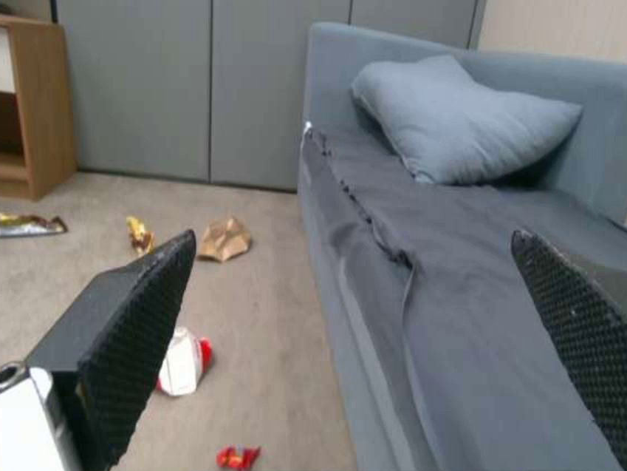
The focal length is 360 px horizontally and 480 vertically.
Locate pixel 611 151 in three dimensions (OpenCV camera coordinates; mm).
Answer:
(732, -154, 857)

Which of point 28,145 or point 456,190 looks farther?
point 28,145

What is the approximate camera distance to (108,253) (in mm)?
1090

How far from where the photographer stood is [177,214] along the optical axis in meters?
1.371

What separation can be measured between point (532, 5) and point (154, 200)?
152.9 cm

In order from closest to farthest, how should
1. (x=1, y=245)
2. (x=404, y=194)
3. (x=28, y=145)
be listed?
(x=404, y=194), (x=1, y=245), (x=28, y=145)

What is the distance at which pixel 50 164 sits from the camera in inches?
53.78

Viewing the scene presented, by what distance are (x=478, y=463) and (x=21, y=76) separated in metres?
1.498

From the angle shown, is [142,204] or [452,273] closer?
[452,273]

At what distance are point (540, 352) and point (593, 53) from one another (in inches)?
38.41

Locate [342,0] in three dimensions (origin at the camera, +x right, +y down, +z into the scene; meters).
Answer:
(0.122, -0.746, 1.515)

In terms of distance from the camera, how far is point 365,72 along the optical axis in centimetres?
131.0

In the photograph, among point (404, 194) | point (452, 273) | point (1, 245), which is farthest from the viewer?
point (1, 245)

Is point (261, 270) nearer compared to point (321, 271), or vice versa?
point (321, 271)

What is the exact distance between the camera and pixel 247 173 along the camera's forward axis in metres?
1.692

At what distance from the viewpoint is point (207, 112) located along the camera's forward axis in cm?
158.2

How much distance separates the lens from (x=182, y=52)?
1.493 metres

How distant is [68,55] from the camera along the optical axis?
1435 millimetres

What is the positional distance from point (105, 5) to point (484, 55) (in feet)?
4.776

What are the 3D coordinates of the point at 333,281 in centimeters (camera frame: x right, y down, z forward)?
(4.2, 7.1, 74.7)

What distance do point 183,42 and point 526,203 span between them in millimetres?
1338

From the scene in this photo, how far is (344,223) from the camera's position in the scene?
2.154ft

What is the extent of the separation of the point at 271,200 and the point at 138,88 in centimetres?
65.1
